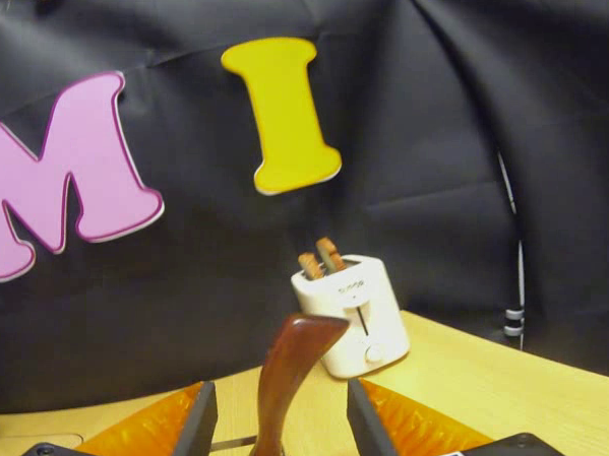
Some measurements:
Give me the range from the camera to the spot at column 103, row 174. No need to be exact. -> Relative to the camera, the spot at column 103, row 174 sits at a depth of 16 inches.
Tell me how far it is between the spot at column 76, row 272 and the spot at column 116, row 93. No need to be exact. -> The straight-line distance between the spot at column 76, row 272 and the spot at column 116, row 93 is 13 inches.
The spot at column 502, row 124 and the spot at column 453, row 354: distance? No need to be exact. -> As the crow flies, the spot at column 502, row 124 to the spot at column 453, row 354 is 18 inches.
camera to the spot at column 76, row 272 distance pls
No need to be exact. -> In camera coordinates, the spot at column 76, row 272 has a depth of 16 inches.
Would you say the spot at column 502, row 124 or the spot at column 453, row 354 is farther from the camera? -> In terms of distance to the camera, between the spot at column 502, row 124 and the spot at column 453, row 354 the larger belongs to the spot at column 502, row 124.
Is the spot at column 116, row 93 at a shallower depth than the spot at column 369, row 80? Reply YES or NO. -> YES
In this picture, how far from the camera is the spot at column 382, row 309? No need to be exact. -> Looking through the camera, the spot at column 382, row 309 is about 16 inches away.
